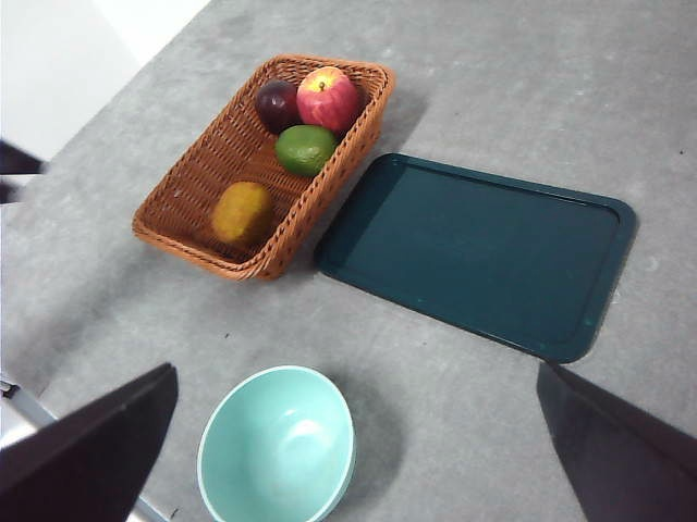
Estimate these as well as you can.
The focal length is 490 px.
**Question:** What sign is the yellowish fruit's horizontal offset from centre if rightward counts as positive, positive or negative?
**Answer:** Negative.

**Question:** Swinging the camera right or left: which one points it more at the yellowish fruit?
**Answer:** Left.

